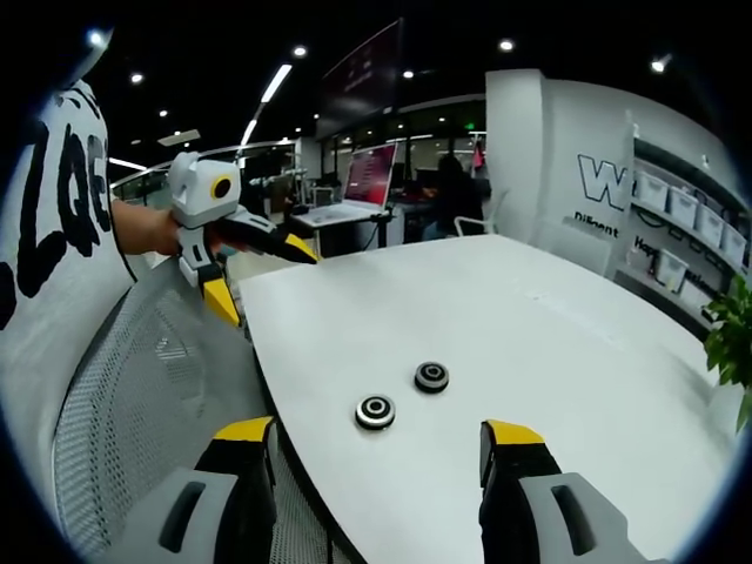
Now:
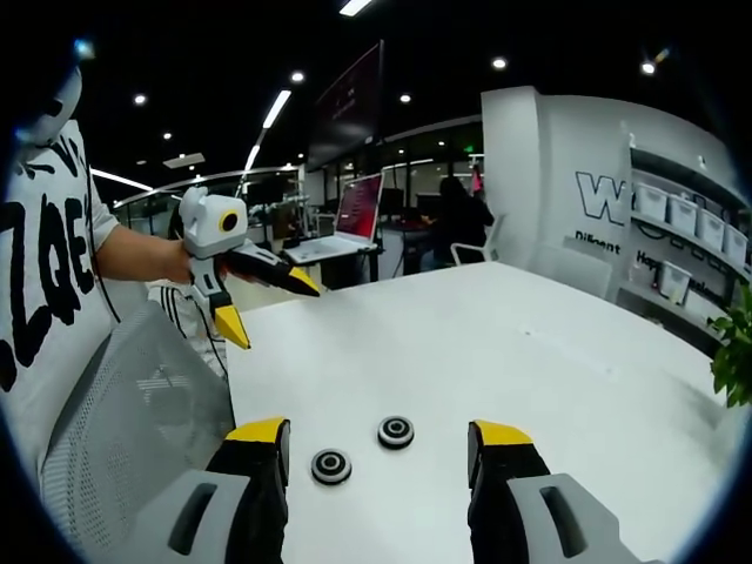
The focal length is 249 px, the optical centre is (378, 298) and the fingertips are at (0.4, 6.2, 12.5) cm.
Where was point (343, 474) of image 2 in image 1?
[387, 418]
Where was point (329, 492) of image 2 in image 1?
[372, 441]
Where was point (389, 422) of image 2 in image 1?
[425, 367]
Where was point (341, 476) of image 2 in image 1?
[386, 420]
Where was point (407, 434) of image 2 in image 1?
[442, 378]
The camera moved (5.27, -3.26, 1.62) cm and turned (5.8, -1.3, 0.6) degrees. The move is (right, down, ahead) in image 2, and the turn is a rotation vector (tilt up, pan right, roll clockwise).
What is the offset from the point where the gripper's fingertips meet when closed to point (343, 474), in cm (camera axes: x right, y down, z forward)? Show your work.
In image 1: (387, 418)
Lens distortion: too large to triangulate
Depth ≈ 20.5 cm
Right of the camera ≈ -3.6 cm
Down from the camera ≈ 17.8 cm
From the fingertips = (right, down, depth) - fingertips = (-3.6, 17.8, 20.5) - (0.4, 6.2, 12.5) = (-4.0, 11.6, 8.0) cm
Between the fingers? no
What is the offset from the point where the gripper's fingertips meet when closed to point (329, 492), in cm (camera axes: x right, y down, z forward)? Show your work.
In image 1: (372, 441)
Lens distortion: too large to triangulate
Depth ≈ 19.5 cm
Right of the camera ≈ -5.0 cm
Down from the camera ≈ 20.0 cm
From the fingertips = (right, down, depth) - fingertips = (-5.0, 20.0, 19.5) - (0.4, 6.2, 12.5) = (-5.4, 13.8, 7.0) cm
Between the fingers? no
